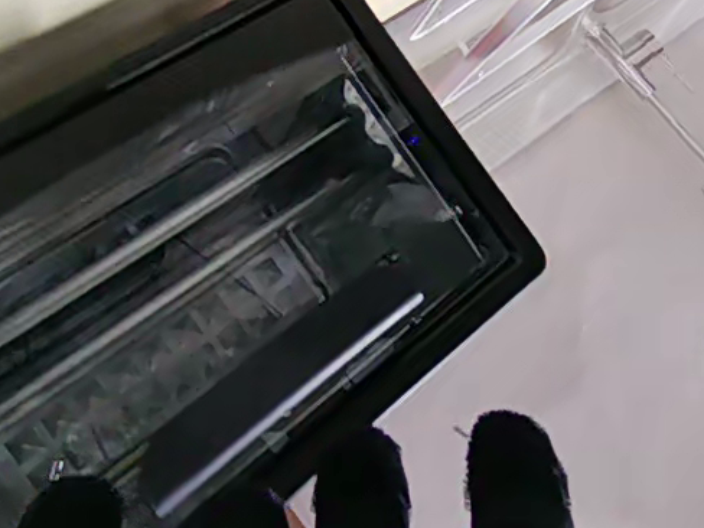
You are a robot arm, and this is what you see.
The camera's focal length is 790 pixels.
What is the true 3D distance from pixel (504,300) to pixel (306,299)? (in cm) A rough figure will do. roughly 8cm
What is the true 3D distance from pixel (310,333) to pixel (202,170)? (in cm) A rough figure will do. roughly 8cm
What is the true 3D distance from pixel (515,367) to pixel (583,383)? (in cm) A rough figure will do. roughly 6cm
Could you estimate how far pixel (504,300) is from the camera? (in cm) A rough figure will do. roughly 33cm
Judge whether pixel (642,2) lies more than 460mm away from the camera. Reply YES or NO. YES
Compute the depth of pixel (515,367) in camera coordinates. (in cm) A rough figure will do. roughly 67cm
